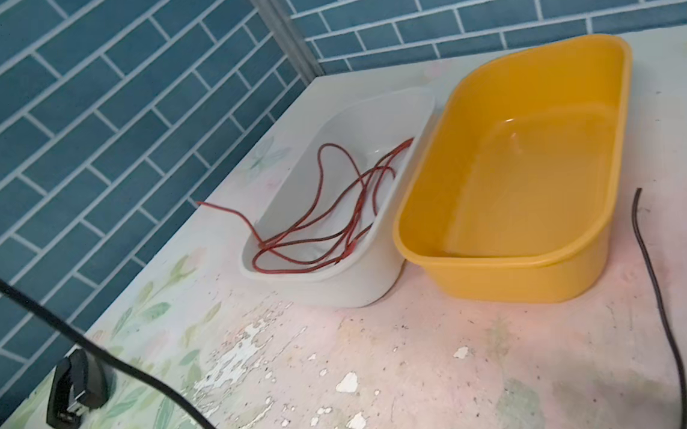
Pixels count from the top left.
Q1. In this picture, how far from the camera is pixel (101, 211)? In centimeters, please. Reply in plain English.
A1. Seen from the camera, pixel (101, 211) lies at a depth of 72.9 cm.

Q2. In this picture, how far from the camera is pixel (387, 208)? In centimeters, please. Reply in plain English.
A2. Seen from the camera, pixel (387, 208) lies at a depth of 34.6 cm.

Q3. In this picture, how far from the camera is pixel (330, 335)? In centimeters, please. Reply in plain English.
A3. Seen from the camera, pixel (330, 335) lies at a depth of 37.9 cm.

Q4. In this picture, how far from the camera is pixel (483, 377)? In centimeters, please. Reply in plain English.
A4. Seen from the camera, pixel (483, 377) lies at a depth of 26.2 cm.

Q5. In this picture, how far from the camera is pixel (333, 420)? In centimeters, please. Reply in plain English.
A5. Seen from the camera, pixel (333, 420) lies at a depth of 31.4 cm.

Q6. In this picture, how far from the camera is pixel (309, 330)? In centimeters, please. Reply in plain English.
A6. Seen from the camera, pixel (309, 330) lies at a depth of 40.1 cm.

